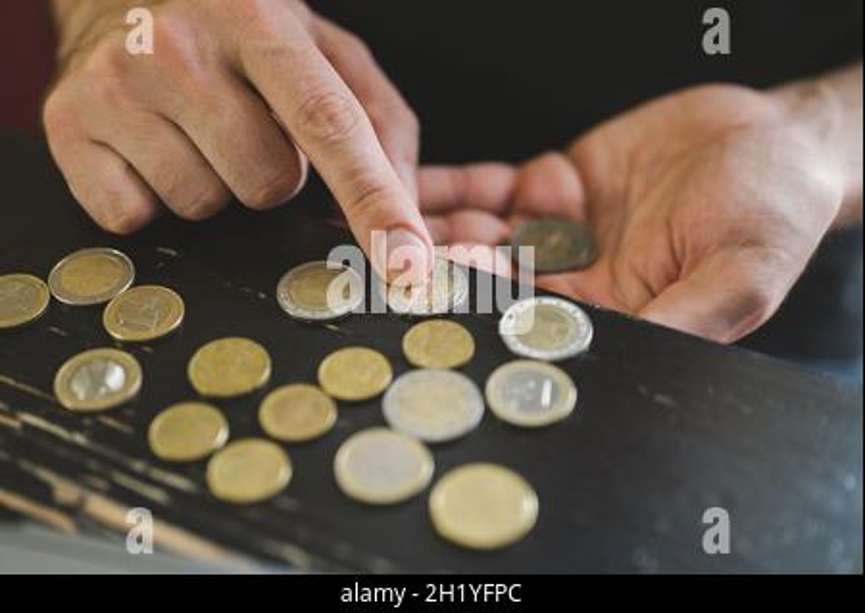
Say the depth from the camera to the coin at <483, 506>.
0.313 metres
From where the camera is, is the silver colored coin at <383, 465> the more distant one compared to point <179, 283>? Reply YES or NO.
NO
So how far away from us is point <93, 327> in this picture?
0.361 metres
